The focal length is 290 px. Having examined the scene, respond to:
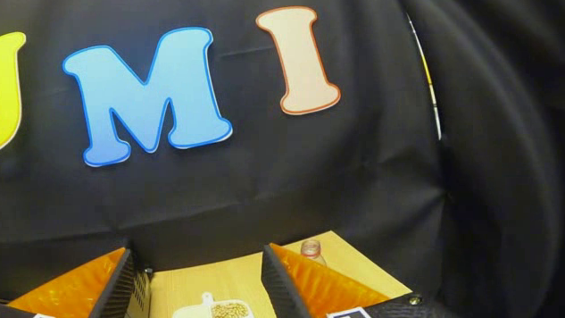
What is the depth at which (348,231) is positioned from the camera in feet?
2.71

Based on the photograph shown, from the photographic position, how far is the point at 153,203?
594 mm

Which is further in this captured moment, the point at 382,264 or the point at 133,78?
the point at 382,264

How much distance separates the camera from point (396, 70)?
2.489 ft

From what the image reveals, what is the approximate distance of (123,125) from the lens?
1.756 ft

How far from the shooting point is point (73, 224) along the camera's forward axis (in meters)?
0.52

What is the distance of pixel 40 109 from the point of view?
0.44 m

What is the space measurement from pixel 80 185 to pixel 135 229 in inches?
6.85

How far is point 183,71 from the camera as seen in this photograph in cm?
56.2

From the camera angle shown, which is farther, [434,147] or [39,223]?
[434,147]

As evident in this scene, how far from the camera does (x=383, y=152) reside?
79.4cm

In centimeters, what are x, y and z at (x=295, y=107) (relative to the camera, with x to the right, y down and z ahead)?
(3.6, -13.8, 68.5)

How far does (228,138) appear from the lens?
2.087ft

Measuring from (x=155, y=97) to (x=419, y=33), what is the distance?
0.78 meters

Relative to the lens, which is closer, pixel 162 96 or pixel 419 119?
pixel 162 96

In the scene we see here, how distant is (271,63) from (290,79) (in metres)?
0.06

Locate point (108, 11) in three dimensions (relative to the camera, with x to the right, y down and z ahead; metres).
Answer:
(-0.359, -0.373, 0.462)

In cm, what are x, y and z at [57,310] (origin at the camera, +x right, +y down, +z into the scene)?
(-7.3, 6.8, 6.6)

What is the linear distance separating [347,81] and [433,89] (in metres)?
0.31

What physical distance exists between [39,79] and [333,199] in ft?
2.67

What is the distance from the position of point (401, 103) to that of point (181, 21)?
0.64m
